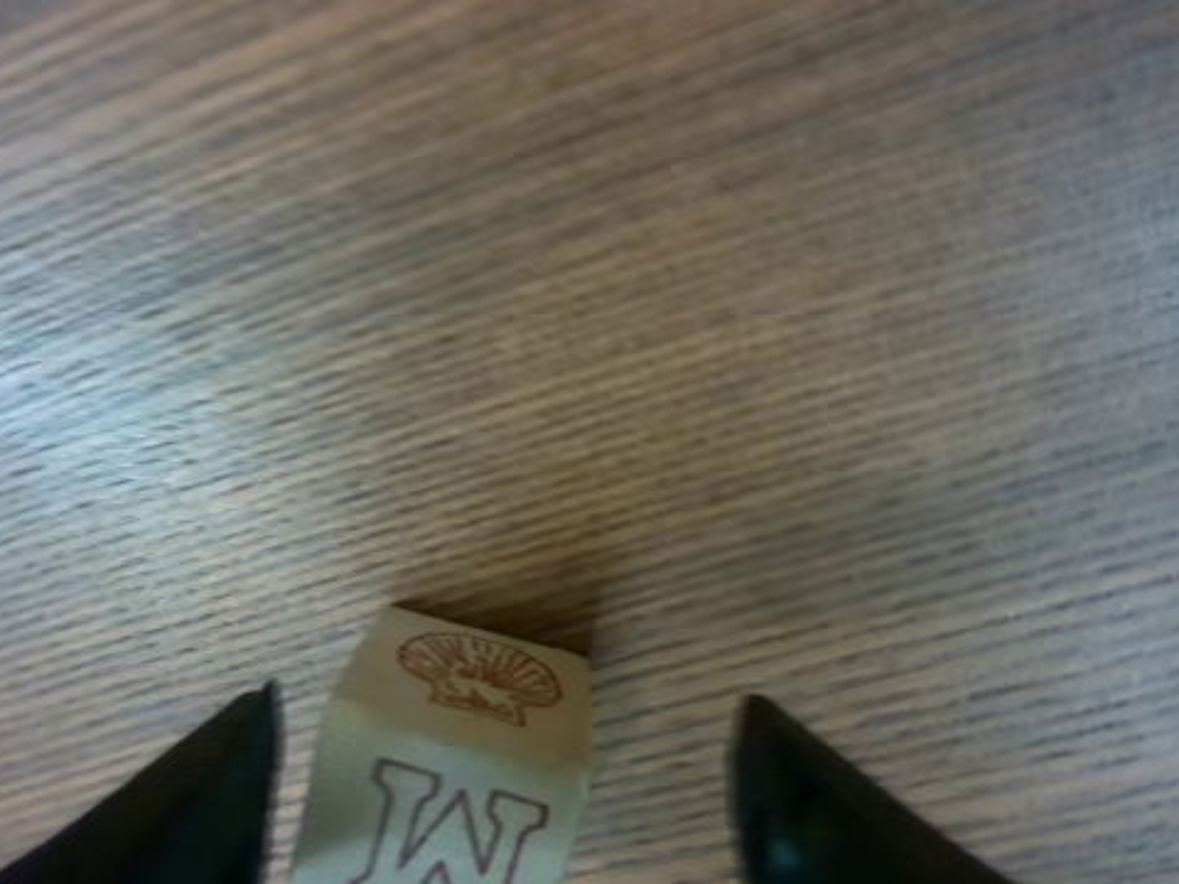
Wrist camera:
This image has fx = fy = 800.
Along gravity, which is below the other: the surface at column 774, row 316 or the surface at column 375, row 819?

the surface at column 774, row 316

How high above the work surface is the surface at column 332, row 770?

roughly 3.1 cm

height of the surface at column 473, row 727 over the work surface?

roughly 2.6 cm

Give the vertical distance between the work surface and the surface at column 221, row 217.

roughly 0.0 cm

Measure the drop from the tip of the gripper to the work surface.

roughly 2.3 cm

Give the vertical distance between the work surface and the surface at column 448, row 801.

roughly 3.1 cm

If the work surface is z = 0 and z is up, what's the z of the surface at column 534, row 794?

roughly 2.9 cm

